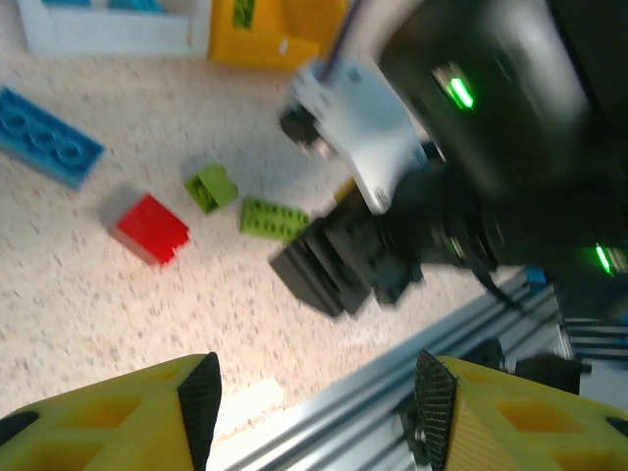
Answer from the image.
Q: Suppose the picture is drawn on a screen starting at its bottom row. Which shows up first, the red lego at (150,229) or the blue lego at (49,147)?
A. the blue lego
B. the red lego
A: B
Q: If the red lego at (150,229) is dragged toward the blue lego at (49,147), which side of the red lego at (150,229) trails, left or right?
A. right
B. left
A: A
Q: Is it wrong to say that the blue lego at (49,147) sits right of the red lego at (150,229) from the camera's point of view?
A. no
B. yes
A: B
